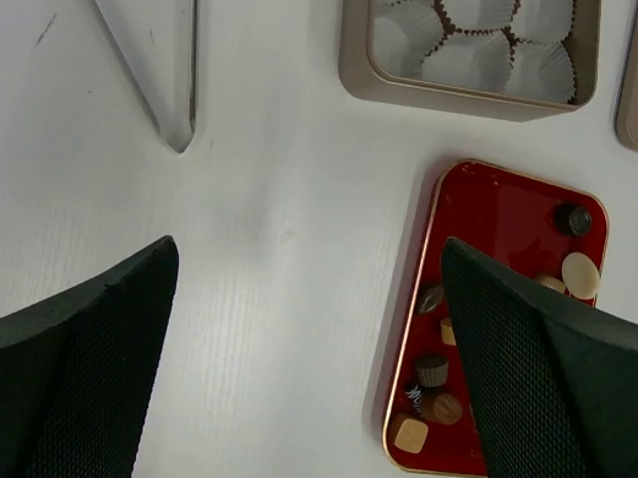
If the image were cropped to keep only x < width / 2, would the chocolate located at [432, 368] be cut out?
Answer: yes
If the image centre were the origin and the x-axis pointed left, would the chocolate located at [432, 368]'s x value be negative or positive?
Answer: negative
